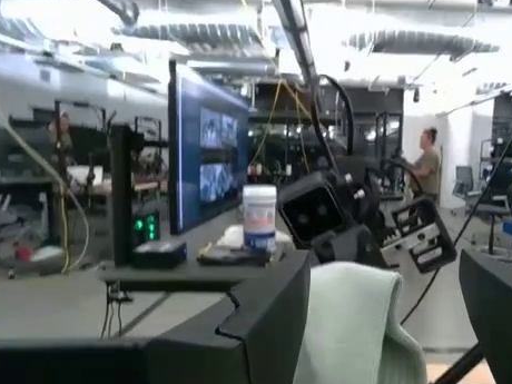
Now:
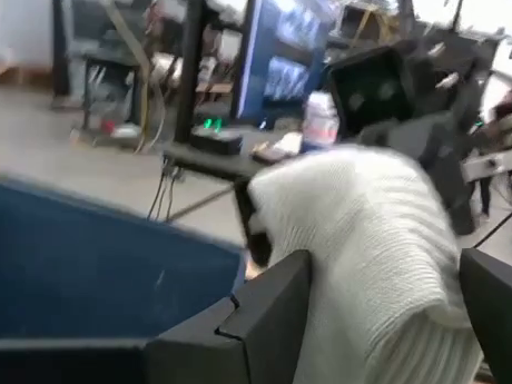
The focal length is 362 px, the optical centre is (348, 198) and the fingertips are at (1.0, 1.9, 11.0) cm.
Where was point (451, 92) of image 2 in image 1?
[362, 201]
